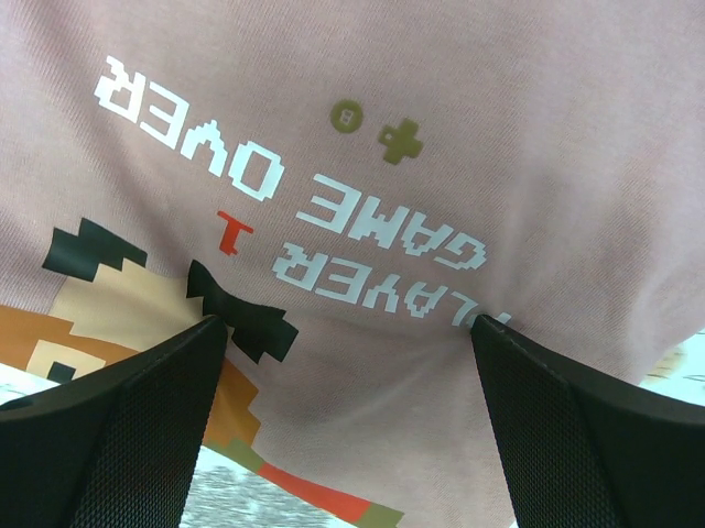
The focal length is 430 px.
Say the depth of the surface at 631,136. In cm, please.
10.8 cm

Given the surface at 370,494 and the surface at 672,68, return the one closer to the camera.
The surface at 672,68

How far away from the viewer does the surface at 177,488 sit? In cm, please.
10.8 cm

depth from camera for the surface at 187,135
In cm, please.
10.8 cm

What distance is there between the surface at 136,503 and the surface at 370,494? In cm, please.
10.0 cm

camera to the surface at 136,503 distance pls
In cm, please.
8.7 cm

